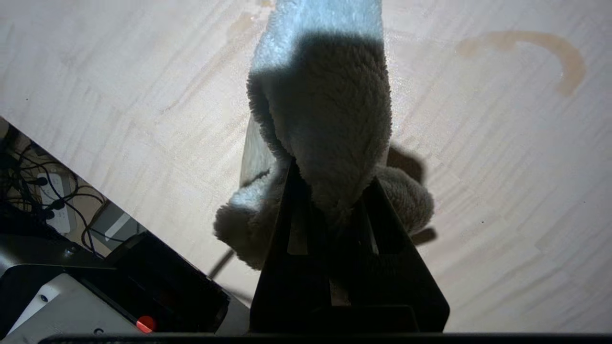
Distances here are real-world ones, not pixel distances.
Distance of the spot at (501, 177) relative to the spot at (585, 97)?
77 millimetres
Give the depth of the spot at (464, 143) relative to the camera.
228 millimetres
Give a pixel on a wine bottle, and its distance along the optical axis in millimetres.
not in this picture
